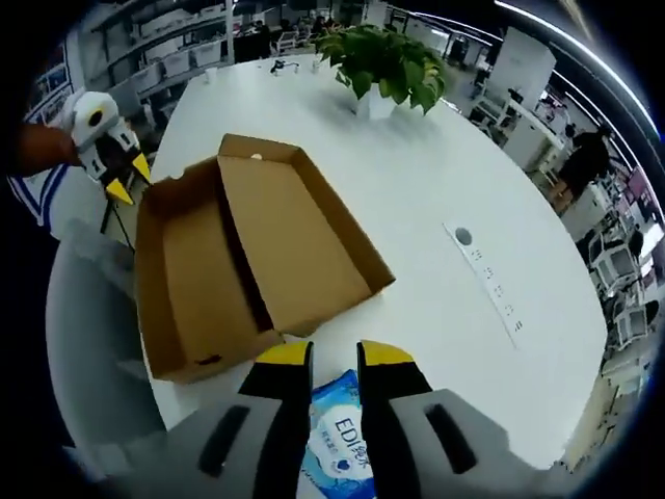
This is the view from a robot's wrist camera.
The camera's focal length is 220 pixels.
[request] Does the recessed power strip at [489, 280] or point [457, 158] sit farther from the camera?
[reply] point [457, 158]
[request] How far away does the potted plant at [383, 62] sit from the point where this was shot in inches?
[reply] about 15.0 in
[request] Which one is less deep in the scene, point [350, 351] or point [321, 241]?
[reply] point [350, 351]
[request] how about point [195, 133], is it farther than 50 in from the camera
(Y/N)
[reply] N
